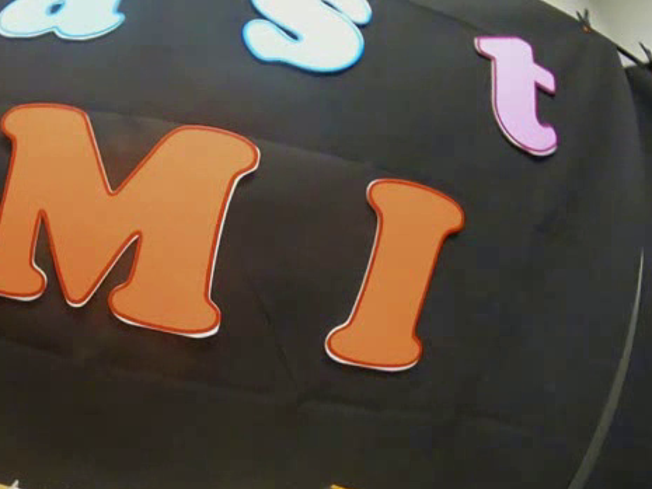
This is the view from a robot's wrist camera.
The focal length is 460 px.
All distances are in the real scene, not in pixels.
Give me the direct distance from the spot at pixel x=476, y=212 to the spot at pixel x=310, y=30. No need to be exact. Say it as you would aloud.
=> thirty-five centimetres
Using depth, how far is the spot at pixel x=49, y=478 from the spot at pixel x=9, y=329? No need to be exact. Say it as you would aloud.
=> twenty-seven centimetres
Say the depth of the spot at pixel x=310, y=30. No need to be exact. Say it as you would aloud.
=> fifty-five centimetres
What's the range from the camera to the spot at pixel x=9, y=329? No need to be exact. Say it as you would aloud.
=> forty-six centimetres
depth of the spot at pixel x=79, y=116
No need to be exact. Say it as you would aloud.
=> forty-seven centimetres
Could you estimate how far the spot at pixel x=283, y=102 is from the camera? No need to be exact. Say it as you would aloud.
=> fifty-four centimetres
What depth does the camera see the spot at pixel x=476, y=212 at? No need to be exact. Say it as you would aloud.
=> sixty centimetres
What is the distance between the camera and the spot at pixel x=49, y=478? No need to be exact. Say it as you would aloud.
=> forty-eight centimetres
